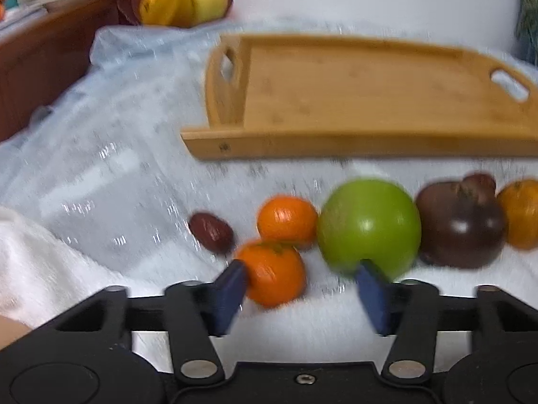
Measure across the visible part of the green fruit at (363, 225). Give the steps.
Real size ≈ 5.4 cm
Edges: (318, 219), (420, 234)
Size in pixels = sqrt((420 - 318)^2 + (234 - 219)^2) = 103 px
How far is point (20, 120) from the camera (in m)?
0.33
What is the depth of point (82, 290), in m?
0.16
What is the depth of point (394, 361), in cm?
6.4
